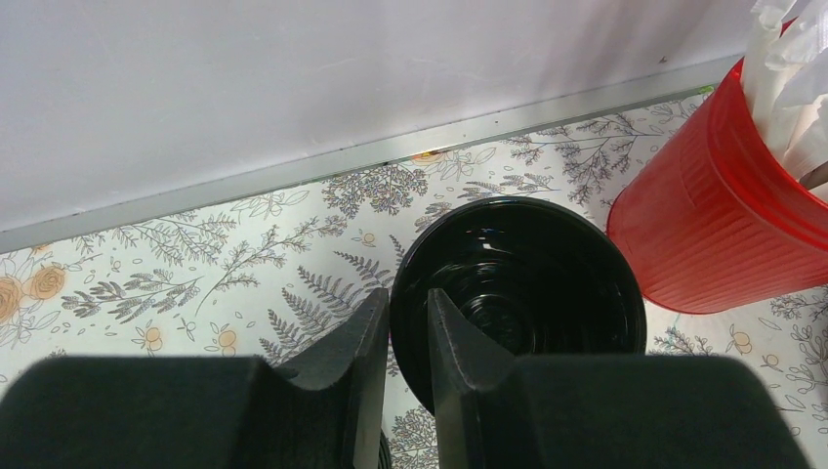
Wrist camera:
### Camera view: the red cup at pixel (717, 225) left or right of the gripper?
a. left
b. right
b

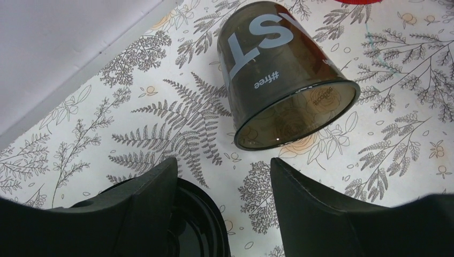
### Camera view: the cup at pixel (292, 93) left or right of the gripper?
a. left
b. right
b

